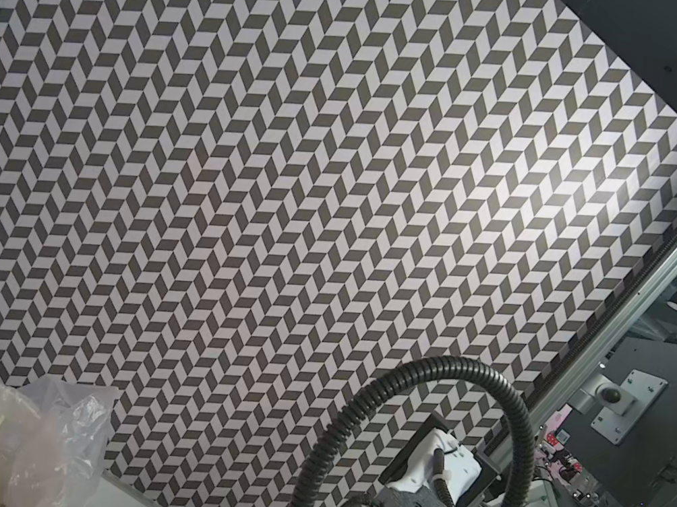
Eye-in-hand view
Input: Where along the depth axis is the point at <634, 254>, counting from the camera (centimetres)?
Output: 75.0 centimetres
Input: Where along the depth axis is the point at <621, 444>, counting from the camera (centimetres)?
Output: 69.0 centimetres
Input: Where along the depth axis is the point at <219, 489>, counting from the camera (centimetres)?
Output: 71.4 centimetres
